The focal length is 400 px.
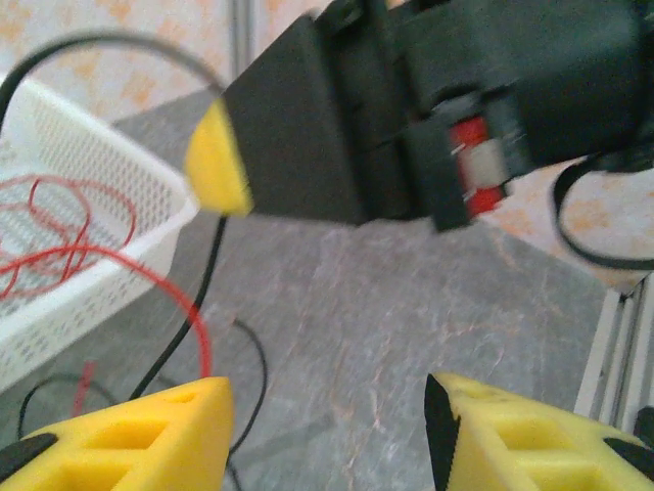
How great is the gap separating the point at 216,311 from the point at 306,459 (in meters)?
0.17

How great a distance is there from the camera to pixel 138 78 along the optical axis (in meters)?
0.62

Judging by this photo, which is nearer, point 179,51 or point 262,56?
point 262,56

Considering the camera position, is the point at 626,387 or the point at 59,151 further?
the point at 59,151

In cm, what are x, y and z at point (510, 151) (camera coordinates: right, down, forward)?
(3.9, -1.9, 8.2)

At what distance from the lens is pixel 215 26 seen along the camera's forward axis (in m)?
0.68

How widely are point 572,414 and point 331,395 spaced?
0.31 meters

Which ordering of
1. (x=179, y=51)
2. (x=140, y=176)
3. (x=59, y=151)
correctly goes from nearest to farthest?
1. (x=140, y=176)
2. (x=59, y=151)
3. (x=179, y=51)

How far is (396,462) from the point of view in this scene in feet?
1.07

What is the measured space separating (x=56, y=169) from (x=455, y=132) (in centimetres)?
54.5

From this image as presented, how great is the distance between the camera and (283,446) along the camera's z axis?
1.064 feet

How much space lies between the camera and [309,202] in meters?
0.11

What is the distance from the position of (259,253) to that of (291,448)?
21.6 centimetres

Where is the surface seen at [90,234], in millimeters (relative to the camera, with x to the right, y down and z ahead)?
(-258, -13, 444)

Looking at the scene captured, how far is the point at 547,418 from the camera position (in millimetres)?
68

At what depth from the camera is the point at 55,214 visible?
1.506 ft

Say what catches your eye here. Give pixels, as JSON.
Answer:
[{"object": "black cable", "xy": [180, 337]}]

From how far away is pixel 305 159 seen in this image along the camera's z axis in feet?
0.36
